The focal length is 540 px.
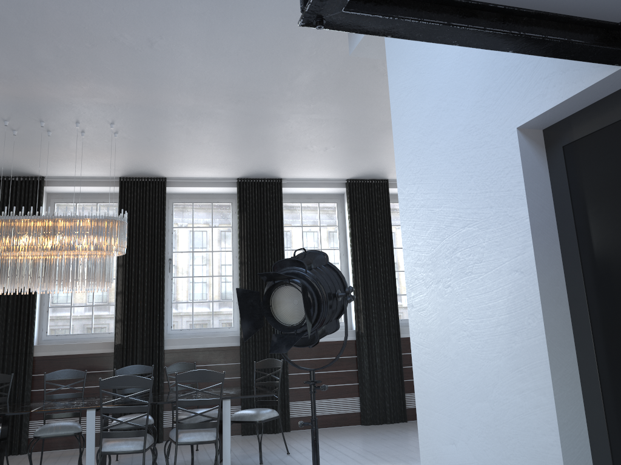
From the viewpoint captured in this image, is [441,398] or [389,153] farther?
[389,153]

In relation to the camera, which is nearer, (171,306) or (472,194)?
(472,194)

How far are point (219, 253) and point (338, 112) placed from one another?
312cm

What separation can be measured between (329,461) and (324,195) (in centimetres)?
386

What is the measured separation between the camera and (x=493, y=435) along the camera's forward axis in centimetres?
203

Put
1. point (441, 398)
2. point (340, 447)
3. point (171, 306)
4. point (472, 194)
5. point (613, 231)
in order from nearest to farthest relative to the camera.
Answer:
1. point (613, 231)
2. point (472, 194)
3. point (441, 398)
4. point (340, 447)
5. point (171, 306)

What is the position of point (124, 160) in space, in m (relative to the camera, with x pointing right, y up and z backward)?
(-2.21, 0.60, -6.37)

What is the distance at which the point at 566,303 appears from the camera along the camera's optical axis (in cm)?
183

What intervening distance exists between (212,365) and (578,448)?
5.63 m

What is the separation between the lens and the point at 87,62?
411 cm

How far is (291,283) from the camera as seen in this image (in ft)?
7.24

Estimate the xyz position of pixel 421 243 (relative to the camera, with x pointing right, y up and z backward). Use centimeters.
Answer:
(54, -16, -259)

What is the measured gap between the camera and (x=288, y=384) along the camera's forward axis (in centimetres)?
693

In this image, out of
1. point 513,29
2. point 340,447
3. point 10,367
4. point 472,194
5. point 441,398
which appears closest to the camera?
point 513,29

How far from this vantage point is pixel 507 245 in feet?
6.48

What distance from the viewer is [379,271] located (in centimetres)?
744

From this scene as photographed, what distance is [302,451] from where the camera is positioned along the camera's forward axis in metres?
5.60

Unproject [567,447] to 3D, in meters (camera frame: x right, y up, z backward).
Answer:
(0.82, -0.76, -1.71)

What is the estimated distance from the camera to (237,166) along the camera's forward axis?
680cm

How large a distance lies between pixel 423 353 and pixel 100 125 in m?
4.11

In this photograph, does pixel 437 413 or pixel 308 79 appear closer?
pixel 437 413

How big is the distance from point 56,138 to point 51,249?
4.45ft

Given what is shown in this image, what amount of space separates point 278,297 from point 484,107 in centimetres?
114
